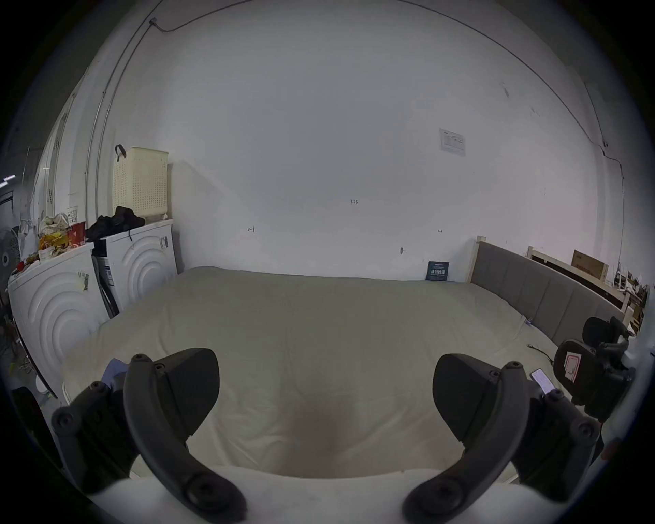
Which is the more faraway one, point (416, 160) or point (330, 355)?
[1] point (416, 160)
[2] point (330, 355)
1
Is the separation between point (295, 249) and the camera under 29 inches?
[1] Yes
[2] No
2
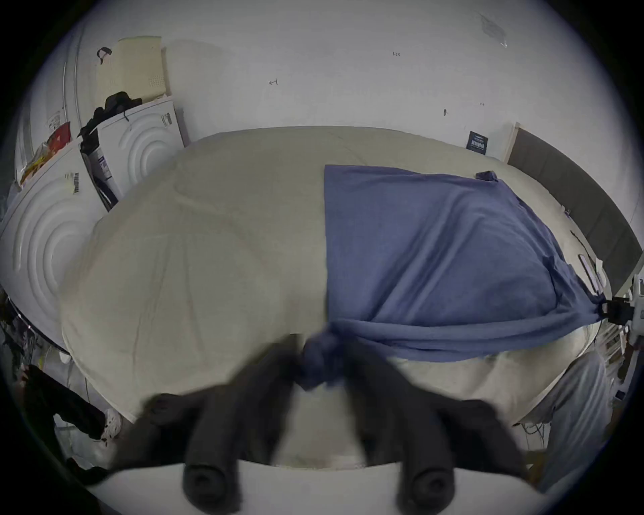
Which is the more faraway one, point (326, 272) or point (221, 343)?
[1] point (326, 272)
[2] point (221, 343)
1
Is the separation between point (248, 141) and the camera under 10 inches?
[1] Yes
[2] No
2
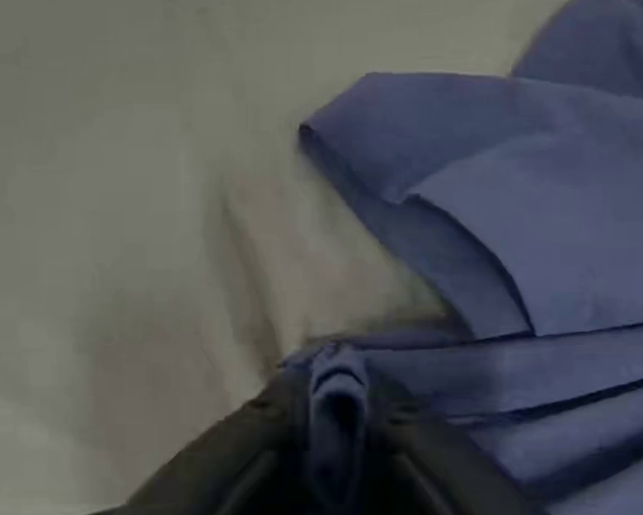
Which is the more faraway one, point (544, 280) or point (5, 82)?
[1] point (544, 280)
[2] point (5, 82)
2
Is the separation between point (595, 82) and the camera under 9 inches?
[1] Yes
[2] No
1
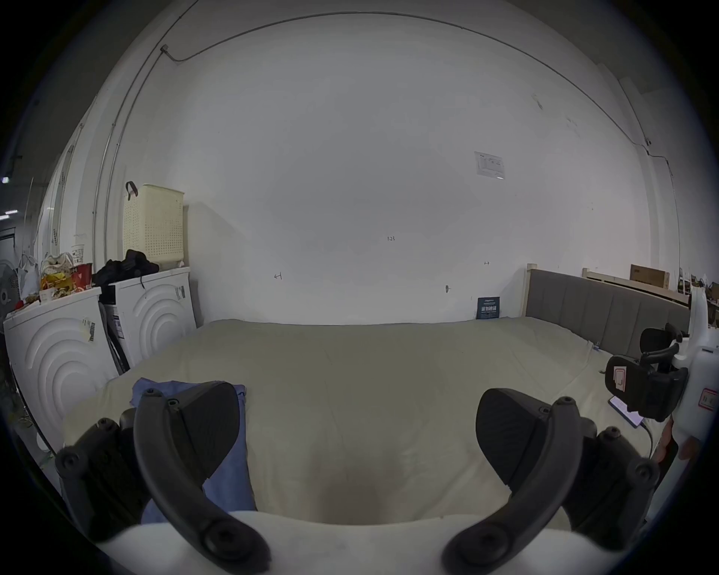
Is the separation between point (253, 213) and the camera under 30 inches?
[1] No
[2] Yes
1
